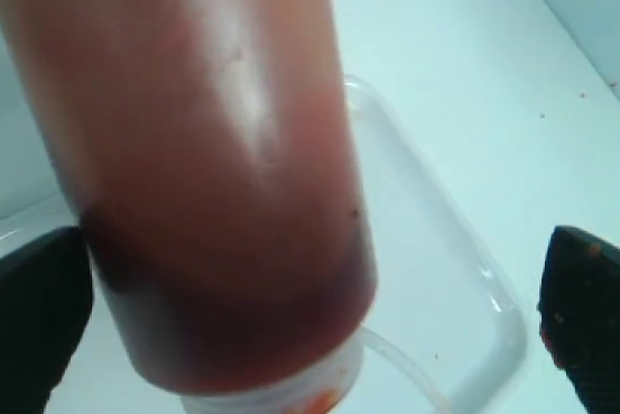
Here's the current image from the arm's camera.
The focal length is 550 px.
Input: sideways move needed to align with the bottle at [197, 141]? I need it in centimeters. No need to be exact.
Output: left 2
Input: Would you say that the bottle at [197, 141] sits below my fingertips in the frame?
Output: no
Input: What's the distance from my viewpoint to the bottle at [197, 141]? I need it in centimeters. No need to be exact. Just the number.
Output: 9
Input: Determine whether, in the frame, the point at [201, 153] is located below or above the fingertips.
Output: above
